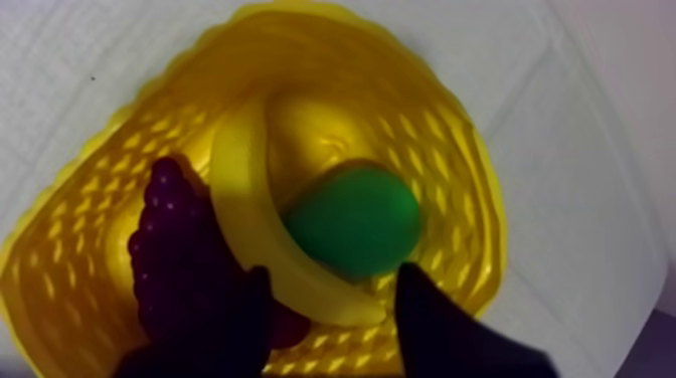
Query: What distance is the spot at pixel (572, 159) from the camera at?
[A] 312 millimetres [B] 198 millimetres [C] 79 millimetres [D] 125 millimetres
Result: [A]
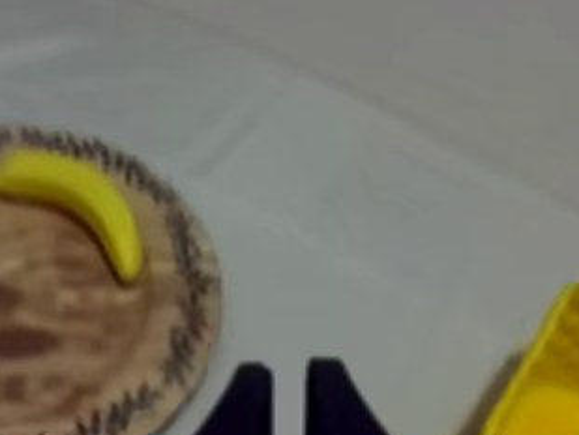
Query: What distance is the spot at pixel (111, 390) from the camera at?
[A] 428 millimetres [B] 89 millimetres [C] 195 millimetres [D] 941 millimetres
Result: [A]
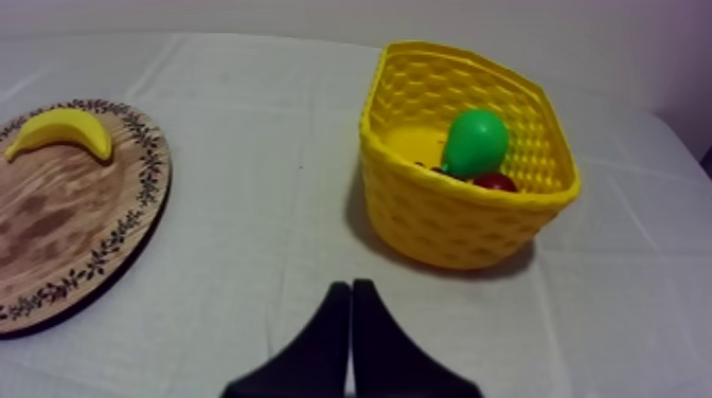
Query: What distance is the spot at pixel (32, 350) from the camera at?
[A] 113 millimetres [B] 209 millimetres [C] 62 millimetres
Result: [B]
